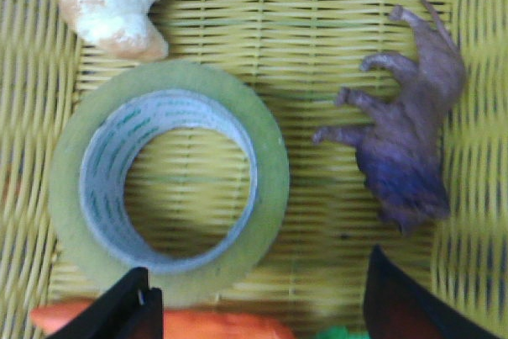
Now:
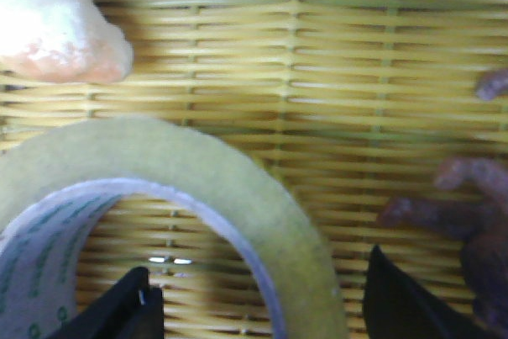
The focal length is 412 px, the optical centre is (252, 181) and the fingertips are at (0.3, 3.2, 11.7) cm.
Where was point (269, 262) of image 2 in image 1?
[248, 127]
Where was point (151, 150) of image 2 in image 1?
[187, 75]
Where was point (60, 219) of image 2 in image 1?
[129, 128]
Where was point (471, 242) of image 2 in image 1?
[360, 145]
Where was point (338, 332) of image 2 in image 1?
[282, 159]
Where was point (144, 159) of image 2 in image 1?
[183, 80]
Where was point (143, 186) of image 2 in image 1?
[182, 94]
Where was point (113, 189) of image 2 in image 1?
[164, 102]
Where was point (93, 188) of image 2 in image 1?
[155, 97]
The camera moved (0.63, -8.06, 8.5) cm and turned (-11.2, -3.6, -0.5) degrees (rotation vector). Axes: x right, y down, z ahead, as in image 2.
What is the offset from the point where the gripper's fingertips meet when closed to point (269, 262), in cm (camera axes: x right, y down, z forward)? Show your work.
In image 1: (248, 127)
Lens distortion: small
With the camera's turn undone = (248, 127) rotated by (11.2, 3.6, 0.5) degrees = (275, 42)
Parallax in y = 42 − 262 = -220 px
Pixels from centre = 42 − 181 = -139 px
Depth = (focal length × move down − pixels from centre × move ahead) / parallax = (412 × (-8.06) − (-139) × 8.5) / (-220) = (-3320.72 − (-1181.5)) / (-220) = -2139.22 / (-220) = 9.7 cm
Right of the camera = (x − centre x) × depth / focal length = (269 − 252) × 9.7 / 412 = 0.4 cm
Down from the camera = (y − centre y) × depth / focal length = (262 − 181) × 9.7 / 412 = 1.9 cm
From the fingertips = (right, down, depth) − fingertips = (0.4, 1.9, 9.7) − (0.3, 3.2, 11.7) = (0.1, -1.3, -2.0) cm
If I closed now, would that point be between the fingertips? no
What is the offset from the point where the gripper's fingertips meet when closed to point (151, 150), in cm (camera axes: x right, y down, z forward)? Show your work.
In image 1: (187, 75)
Lens distortion: small
With the camera's turn undone = (187, 75) rotated by (11.2, 3.6, 0.5) degrees = (211, -16)
Parallax in y = -16 − 150 = -166 px
Pixels from centre = -16 − 181 = -197 px
Depth = (focal length × move down − pixels from centre × move ahead) / parallax = (412 × (-8.06) − (-197) × 8.5) / (-166) = (-3320.72 − (-1674.5)) / (-166) = -1646.22 / (-166) = 9.9 cm
Right of the camera = (x − centre x) × depth / focal length = (151 − 252) × 9.9 / 412 = -2.4 cm
Down from the camera = (y − centre y) × depth / focal length = (150 − 181) × 9.9 / 412 = -0.7 cm
From the fingertips = (right, down, depth) − fingertips = (-2.4, -0.7, 9.9) − (0.3, 3.2, 11.7) = (-2.7, -3.9, -1.8) cm
If I closed now, would that point be between the fingertips? no
